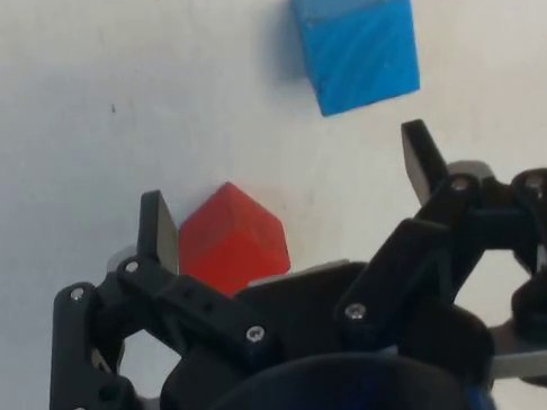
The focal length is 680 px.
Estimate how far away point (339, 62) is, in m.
0.328
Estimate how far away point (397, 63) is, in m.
0.328
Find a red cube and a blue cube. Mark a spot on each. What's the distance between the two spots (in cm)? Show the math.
Red cube: pixel (230, 246), depth ~ 39.9 cm
Blue cube: pixel (356, 44), depth ~ 32.2 cm
Gap across the image ~ 10.7 cm
Depth gap = 39.9 - 32.2 = 7.7 cm
Total distance = sqrt(gap across the image**2 + depth gap**2) = sqrt(10.7**2 + 7.7**2) = 13.2 cm
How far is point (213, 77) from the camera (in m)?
0.384
